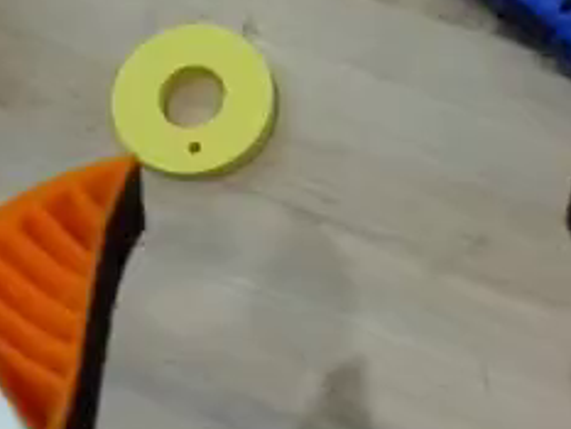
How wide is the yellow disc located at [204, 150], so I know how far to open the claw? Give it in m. 0.090 metres.
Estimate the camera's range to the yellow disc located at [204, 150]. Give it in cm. 48.3 centimetres.
